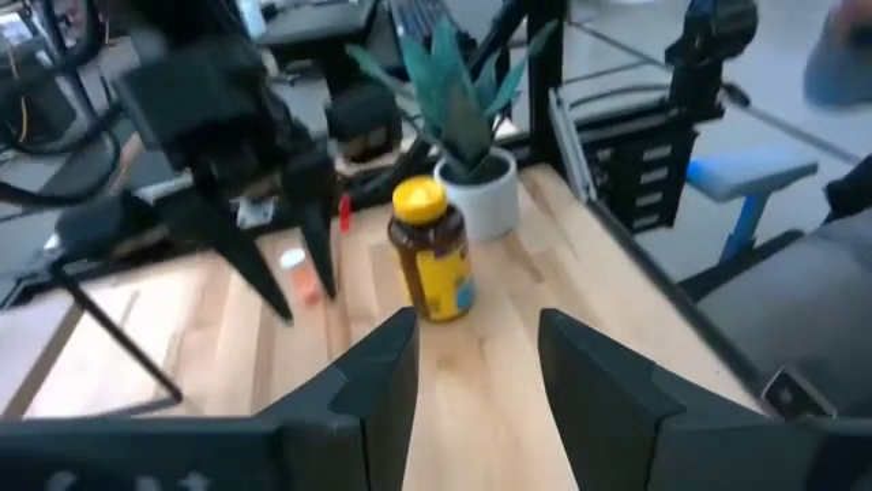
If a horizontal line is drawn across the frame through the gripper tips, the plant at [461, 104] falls above it.
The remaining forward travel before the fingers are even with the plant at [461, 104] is 14.4 inches.
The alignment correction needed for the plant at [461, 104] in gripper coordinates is 0.4 inches to the right and 1.6 inches up.
